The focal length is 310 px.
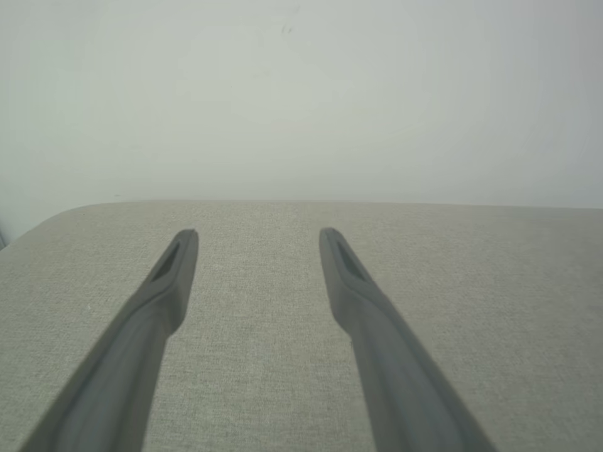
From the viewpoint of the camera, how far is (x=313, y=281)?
318 mm

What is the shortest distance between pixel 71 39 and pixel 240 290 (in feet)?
1.944

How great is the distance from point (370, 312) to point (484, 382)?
0.223 metres

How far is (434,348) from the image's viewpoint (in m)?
0.258

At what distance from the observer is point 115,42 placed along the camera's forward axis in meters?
0.516

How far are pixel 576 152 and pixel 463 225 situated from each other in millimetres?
445

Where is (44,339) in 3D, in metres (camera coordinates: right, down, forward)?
(-0.219, 0.099, 0.238)

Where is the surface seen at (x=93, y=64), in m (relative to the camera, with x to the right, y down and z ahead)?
(-0.398, -0.312, 0.531)

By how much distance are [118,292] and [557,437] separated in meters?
0.367

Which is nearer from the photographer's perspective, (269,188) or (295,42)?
(295,42)

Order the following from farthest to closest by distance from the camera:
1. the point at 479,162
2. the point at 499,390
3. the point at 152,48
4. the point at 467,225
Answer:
the point at 479,162 → the point at 152,48 → the point at 467,225 → the point at 499,390

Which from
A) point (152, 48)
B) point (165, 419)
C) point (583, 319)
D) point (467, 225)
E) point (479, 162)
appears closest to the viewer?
point (165, 419)

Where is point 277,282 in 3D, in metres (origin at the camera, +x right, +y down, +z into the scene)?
(-0.024, 0.057, 0.313)

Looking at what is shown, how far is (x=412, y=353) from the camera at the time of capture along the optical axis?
0.066m

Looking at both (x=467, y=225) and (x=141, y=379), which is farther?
(x=467, y=225)

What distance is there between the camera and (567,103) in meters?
0.617

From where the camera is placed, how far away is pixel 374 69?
570 millimetres

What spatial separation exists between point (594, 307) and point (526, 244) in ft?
0.362

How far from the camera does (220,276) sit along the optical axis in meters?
0.317

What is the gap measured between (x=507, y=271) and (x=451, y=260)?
5.6 cm

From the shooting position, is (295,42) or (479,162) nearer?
(295,42)

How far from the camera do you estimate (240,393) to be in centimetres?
21.6

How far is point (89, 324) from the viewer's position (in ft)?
0.832
